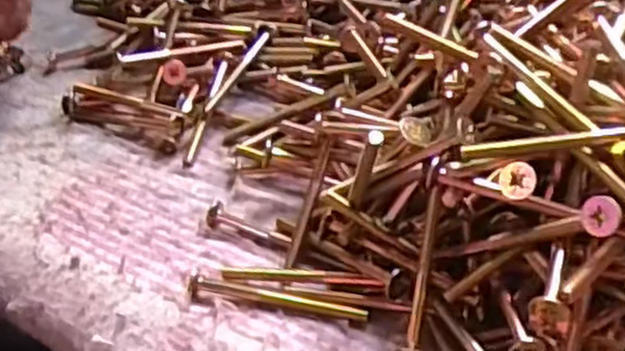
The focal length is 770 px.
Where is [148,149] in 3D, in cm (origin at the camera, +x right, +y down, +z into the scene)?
(-8.0, -1.2, 37.1)

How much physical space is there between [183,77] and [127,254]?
103 millimetres

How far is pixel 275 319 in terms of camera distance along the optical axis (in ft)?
0.953

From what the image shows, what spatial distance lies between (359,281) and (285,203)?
0.204 feet

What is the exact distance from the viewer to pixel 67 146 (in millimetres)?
377

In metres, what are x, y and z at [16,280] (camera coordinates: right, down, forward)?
(-0.126, 0.044, 0.319)

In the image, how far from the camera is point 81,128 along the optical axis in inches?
15.16

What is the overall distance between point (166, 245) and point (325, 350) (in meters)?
0.088

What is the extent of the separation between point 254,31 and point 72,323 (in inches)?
7.27

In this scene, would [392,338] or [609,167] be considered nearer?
[609,167]

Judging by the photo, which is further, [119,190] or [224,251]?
[119,190]

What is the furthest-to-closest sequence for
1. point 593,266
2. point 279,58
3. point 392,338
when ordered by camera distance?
point 279,58, point 392,338, point 593,266

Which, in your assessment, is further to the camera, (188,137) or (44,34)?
(44,34)

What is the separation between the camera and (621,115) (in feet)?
0.845

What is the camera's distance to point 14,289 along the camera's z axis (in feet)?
1.038

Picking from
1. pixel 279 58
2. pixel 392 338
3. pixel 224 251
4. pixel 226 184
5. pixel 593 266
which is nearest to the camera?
pixel 593 266

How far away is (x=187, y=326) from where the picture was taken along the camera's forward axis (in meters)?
0.289

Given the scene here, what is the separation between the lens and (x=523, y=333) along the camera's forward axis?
255 mm

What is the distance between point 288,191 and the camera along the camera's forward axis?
345 mm

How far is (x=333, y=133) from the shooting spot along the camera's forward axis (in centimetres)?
31.3

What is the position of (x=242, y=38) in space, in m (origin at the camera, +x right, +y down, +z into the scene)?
(-0.038, -0.074, 0.412)

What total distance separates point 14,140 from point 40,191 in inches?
1.74

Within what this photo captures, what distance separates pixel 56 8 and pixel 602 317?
363 mm
